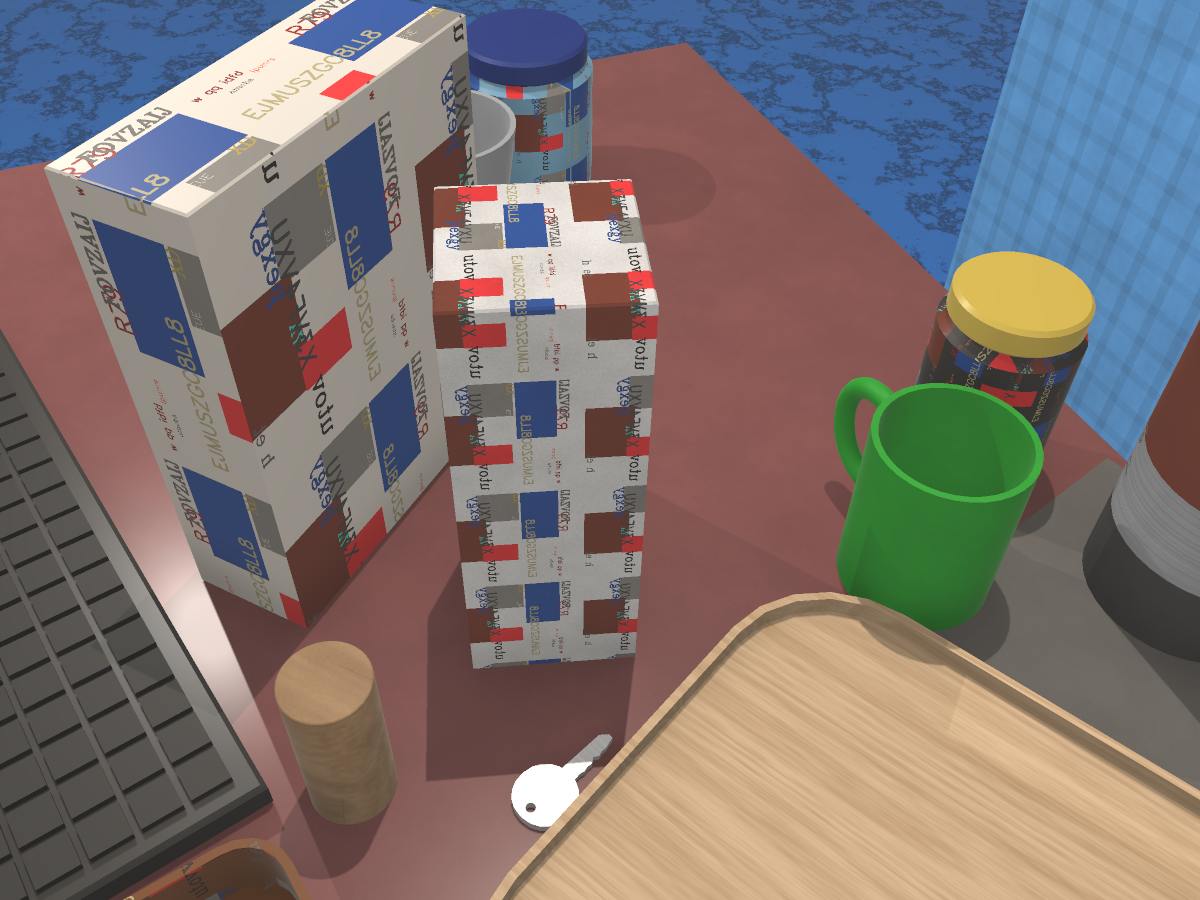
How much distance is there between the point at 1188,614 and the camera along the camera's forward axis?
468 millimetres

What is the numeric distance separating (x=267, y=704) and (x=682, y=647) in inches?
6.97

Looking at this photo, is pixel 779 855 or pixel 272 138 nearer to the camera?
pixel 272 138

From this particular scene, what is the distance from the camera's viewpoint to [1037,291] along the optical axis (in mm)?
491

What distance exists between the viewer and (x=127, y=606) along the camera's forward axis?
0.476m

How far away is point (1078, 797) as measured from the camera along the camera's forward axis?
436 millimetres

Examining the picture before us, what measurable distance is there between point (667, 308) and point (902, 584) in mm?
243

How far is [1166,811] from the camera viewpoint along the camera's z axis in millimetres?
433

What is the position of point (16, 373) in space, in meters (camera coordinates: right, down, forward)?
(-0.306, -0.040, 0.584)

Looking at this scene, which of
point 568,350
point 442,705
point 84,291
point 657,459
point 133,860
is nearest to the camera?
point 568,350

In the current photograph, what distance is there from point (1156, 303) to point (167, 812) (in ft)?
2.978

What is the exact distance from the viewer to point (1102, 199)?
1.009 meters

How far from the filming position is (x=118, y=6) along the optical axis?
234.6 cm

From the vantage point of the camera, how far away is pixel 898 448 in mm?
503

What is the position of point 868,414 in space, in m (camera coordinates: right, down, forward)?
(0.143, -0.019, 0.593)

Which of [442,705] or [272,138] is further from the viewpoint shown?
[442,705]

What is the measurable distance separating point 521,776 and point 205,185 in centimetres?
24.8
